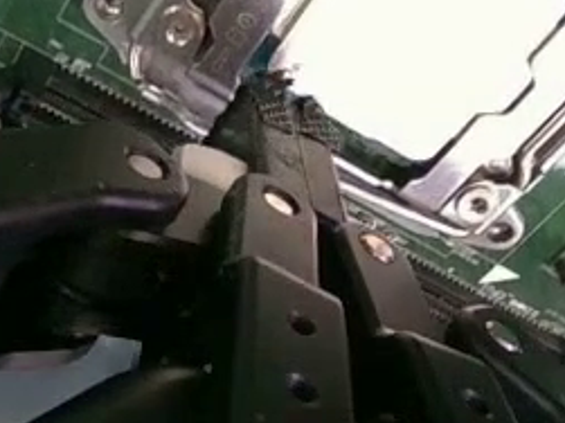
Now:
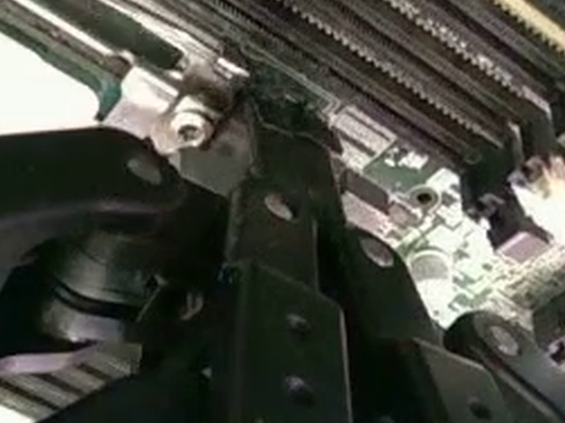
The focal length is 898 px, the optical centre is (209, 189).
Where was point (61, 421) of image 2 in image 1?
on the gripper
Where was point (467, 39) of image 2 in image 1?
out of view
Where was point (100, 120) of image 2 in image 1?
out of view
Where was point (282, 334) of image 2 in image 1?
on the gripper
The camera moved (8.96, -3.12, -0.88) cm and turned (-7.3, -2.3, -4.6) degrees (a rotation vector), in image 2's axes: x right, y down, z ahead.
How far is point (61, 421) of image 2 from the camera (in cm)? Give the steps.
In image 1: it moves with the camera, so can't triangulate
Depth by eye ≈ 7.5 cm
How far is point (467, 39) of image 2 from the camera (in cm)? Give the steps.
In image 1: out of view, so can't triangulate
Depth by eye ≈ 13.9 cm
